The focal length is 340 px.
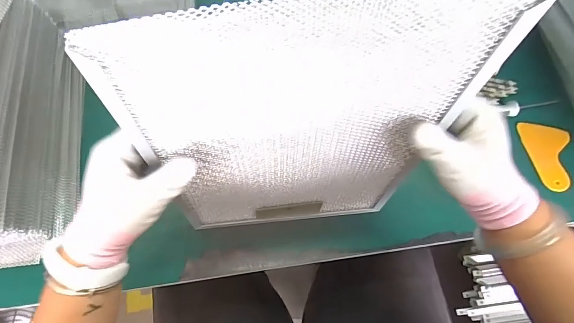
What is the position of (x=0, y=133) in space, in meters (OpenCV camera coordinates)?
(-0.319, -0.031, 0.347)

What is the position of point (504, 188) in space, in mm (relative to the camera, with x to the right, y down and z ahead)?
(183, 22, 308)

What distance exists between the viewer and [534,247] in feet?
1.051

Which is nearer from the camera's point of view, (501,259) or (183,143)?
(183,143)

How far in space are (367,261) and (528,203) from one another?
0.322 metres

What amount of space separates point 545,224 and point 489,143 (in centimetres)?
8.8

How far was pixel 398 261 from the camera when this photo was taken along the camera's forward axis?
613 mm

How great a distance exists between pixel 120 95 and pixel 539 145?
1.870 ft

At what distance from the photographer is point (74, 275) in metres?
0.269

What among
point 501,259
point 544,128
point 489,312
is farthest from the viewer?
point 489,312

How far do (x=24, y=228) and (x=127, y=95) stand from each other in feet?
0.931

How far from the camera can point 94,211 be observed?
0.268 metres

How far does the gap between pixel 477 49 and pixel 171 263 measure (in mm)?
539

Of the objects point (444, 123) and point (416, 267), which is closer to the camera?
point (444, 123)

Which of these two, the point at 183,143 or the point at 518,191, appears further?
the point at 518,191

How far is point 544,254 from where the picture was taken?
12.51 inches

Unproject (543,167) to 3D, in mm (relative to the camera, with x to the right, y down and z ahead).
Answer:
(366, 8, 523)

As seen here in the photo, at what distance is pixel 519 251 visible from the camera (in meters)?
0.331

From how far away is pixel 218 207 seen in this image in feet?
1.364

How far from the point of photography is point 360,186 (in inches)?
16.24

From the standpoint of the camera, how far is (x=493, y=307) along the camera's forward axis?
1.957 feet

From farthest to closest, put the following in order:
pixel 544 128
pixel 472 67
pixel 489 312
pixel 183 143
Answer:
pixel 489 312, pixel 544 128, pixel 183 143, pixel 472 67

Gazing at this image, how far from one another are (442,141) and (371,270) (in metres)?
0.369
